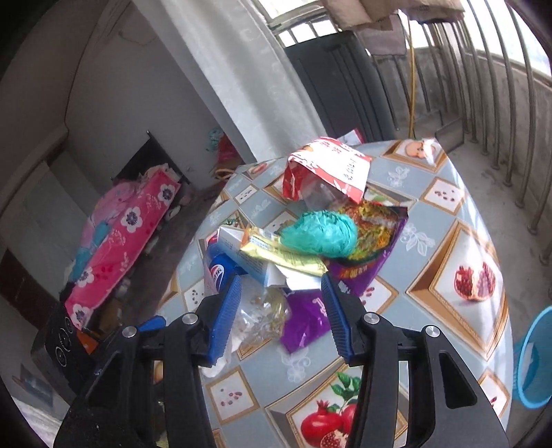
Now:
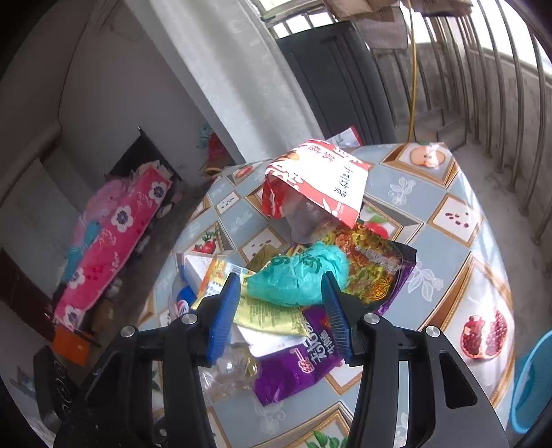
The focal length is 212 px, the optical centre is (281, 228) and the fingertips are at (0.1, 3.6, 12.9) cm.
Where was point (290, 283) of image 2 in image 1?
[317, 228]
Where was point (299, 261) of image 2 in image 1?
[322, 214]
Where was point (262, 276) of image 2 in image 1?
[293, 227]
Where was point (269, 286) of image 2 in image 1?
[301, 231]
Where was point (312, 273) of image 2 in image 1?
[331, 223]
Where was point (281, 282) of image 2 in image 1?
[309, 228]
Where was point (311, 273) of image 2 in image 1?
[331, 223]
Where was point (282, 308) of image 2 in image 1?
[309, 255]
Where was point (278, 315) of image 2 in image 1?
[306, 261]
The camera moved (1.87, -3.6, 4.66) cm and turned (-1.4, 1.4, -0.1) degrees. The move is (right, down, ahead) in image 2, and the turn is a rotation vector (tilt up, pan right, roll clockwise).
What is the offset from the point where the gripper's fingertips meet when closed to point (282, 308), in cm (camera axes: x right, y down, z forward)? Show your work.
Same point in image 1: (309, 255)
Lens distortion: too large to triangulate
Depth by eye ≈ 15.8 cm
Right of the camera ≈ 0.1 cm
Down from the camera ≈ 6.3 cm
From the fingertips = (right, down, depth) - fingertips = (0.1, 6.3, 15.8) - (0.1, 3.6, 12.9) = (0.0, 2.7, 2.9) cm
Is that point where the fingertips would close? no
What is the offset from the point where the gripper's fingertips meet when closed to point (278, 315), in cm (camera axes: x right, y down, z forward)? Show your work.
Same point in image 1: (306, 261)
Lens distortion: too large to triangulate
Depth by eye ≈ 15.2 cm
Right of the camera ≈ -0.2 cm
Down from the camera ≈ 6.6 cm
From the fingertips = (right, down, depth) - fingertips = (-0.2, 6.6, 15.2) - (0.1, 3.6, 12.9) = (-0.3, 3.0, 2.3) cm
Is that point where the fingertips would close? no
